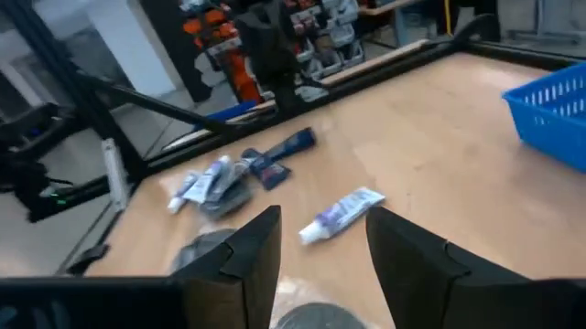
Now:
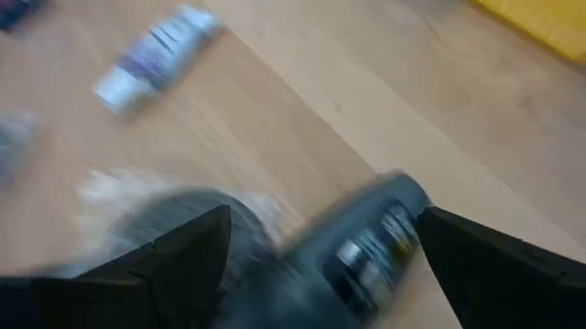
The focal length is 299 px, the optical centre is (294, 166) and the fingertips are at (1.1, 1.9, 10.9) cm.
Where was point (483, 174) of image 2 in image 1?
out of view
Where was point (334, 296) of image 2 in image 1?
out of view
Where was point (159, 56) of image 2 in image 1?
[339, 215]
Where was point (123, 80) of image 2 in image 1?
[314, 228]
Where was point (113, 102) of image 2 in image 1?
[305, 239]
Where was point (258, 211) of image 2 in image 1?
out of view
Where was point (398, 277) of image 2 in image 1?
out of view
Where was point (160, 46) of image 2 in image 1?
[341, 209]
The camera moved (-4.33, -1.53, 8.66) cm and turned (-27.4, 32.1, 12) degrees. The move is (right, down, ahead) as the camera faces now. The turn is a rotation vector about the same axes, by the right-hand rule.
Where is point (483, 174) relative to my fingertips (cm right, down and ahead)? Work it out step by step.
Match in image 1: out of view, so can't triangulate
Depth by eye: about 15.2 cm
Right of the camera = (x - centre x) * depth / focal length = (483 - 294) * 15.2 / 299 = 9.6 cm
Down from the camera = (y - centre y) * depth / focal length = (174 - 166) * 15.2 / 299 = 0.4 cm
Offset = (right, down, depth) - fingertips = (9.6, 0.4, 15.2) - (1.1, 1.9, 10.9) = (8.5, -1.5, 4.3) cm
Between the fingers? no
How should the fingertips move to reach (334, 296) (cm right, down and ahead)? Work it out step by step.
Match in image 1: out of view, so can't triangulate
Depth by eye: about 11.0 cm
Right of the camera = (x - centre x) * depth / focal length = (334 - 294) * 11.0 / 299 = 1.5 cm
Down from the camera = (y - centre y) * depth / focal length = (296 - 166) * 11.0 / 299 = 4.8 cm
Offset = (right, down, depth) - fingertips = (1.5, 4.8, 11.0) - (1.1, 1.9, 10.9) = (0.4, 2.9, 0.1) cm
Between the fingers? no
